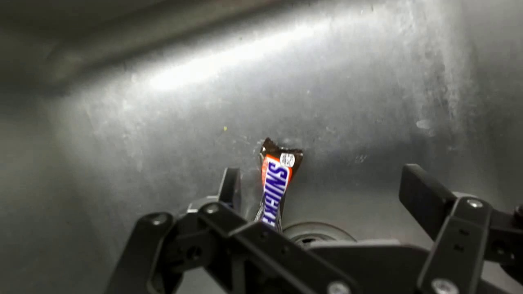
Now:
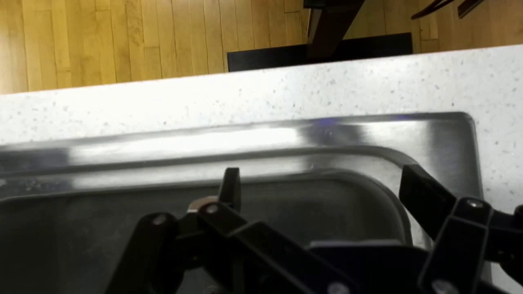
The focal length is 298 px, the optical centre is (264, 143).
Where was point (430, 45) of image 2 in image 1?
out of view
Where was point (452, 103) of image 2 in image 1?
out of view
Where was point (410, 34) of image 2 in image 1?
out of view
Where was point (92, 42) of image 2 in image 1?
out of view
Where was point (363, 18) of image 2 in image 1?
out of view
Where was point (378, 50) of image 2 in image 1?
out of view
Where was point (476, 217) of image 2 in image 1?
on the gripper
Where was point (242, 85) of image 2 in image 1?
out of view
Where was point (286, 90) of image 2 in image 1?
out of view
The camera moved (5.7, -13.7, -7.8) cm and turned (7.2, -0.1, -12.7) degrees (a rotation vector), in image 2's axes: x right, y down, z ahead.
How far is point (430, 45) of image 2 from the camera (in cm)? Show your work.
In image 1: out of view, so can't triangulate
Depth ≈ 103.9 cm
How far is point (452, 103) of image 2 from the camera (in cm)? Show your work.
In image 1: out of view, so can't triangulate
Depth ≈ 21.0 cm
